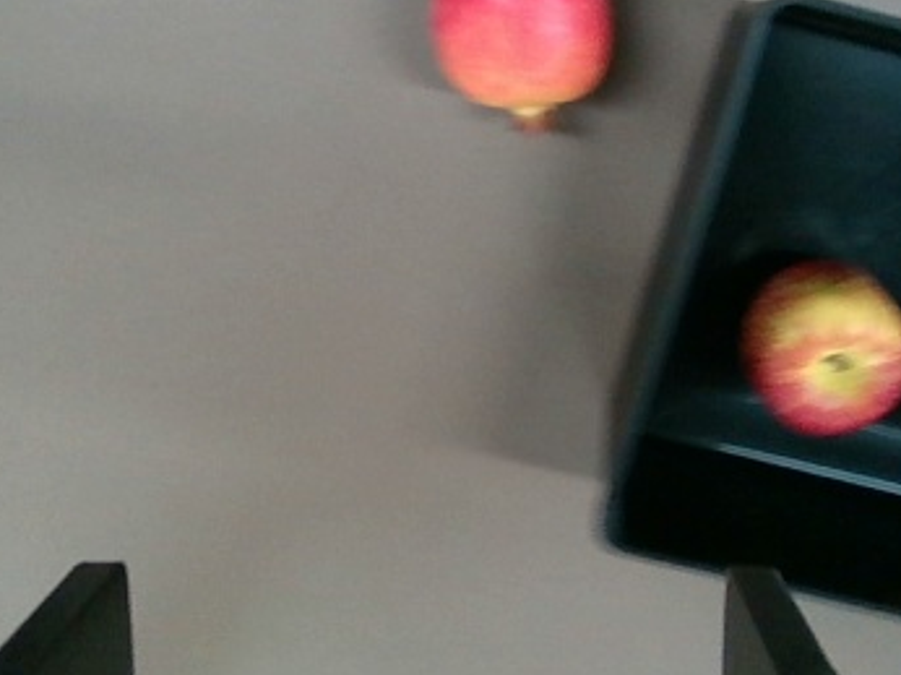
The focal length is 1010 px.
Should a rope on the apple at (826, 337) be pulled rightwards to centre it in the frame?
no
Taking the top-left corner as the origin, which would have the minimum y pixel coordinate, the pomegranate at (519, 11) or the apple at (826, 337)?
the pomegranate
Someone told to hand over the right one of the pomegranate at (519, 11) and the apple at (826, 337), as seen in this photo, gives the pomegranate at (519, 11). Was that wrong?
yes
